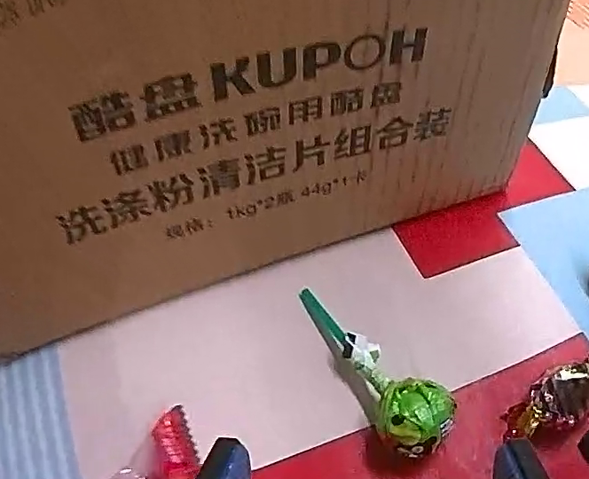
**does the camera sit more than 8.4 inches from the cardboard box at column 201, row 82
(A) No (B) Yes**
A

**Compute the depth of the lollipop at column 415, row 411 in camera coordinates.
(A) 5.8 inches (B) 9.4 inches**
A

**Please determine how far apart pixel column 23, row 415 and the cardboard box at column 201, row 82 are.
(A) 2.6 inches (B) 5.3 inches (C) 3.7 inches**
B

